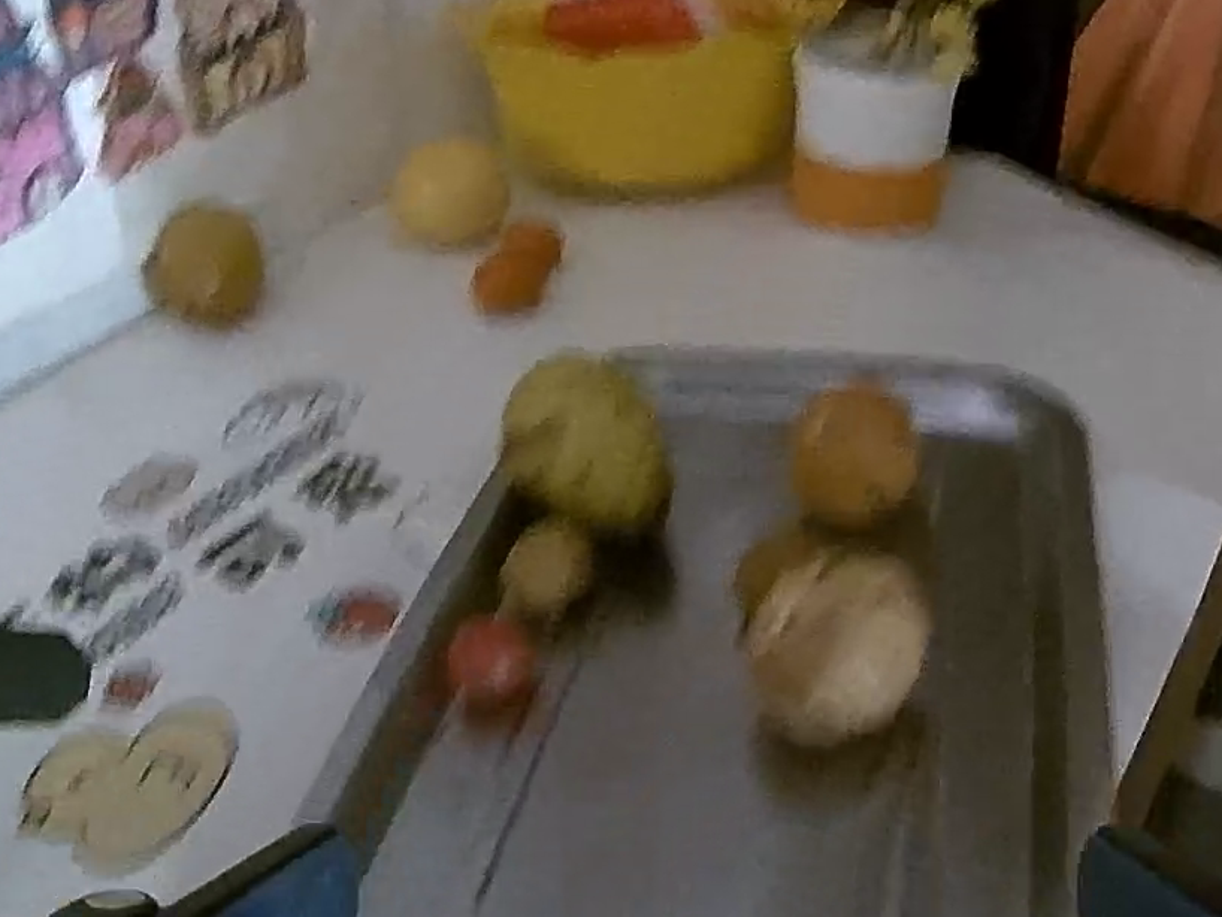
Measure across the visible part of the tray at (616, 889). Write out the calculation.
True span: about 20.3 cm
Edges: (374, 678), (1107, 764)
Span in pixels = sqrt((1107 - 374)^2 + (764 - 678)^2) = 738 px
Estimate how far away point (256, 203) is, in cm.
52.7
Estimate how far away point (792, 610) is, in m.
0.291
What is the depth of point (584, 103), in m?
0.526
